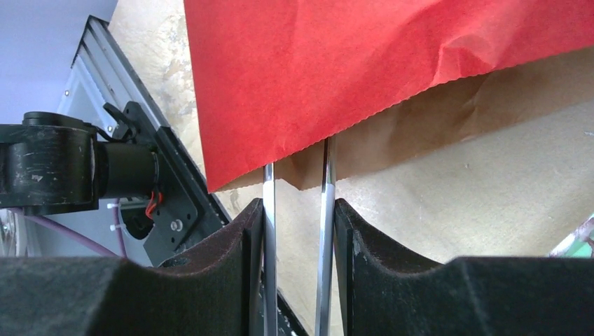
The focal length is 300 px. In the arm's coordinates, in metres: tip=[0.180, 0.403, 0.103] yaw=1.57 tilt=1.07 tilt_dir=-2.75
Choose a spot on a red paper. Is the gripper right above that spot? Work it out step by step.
Red paper: pixel (304, 64)
Spot straight below the gripper: (371, 198)
Gap right in the picture ≈ 0.011 m (measured parallel to the ground, though from here the point appears left of the landing spot)
Gap up in the picture ≈ 0.064 m
Picture right, in the arm's axes = (cos(yaw), sin(yaw)) = (cos(1.57), sin(1.57)) = (0.001, 1.000)
Picture up, in the arm's axes = (-sin(yaw), cos(yaw)) = (-1.000, 0.001)
Move = gap right · picture right + gap up · picture up = 0.011 · (0.001, 1.000) + 0.064 · (-1.000, 0.001) = (-0.064, 0.011) m
New position = tip + move = (0.180, 0.403) + (-0.064, 0.011) = (0.116, 0.414) m
Distance to move = √((-0.064)² + 0.011²) = 0.065 m
Lined up (within 0.02 m)? 0.065 ≥ 0.02, so no
